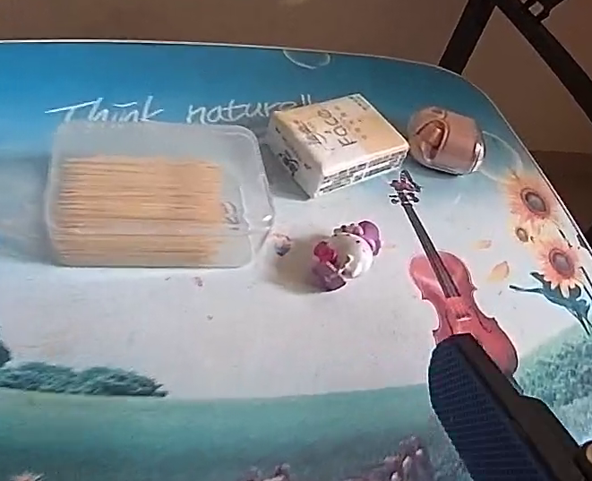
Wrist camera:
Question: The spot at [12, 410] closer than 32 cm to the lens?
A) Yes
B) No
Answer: A) Yes

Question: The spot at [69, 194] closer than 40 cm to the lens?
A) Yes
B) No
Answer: A) Yes

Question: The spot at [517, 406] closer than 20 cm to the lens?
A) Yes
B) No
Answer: A) Yes

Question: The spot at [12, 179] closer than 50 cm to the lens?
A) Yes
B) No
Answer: A) Yes

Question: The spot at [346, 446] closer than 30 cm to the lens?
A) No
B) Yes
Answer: B) Yes

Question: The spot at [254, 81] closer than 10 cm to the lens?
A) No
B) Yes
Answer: A) No

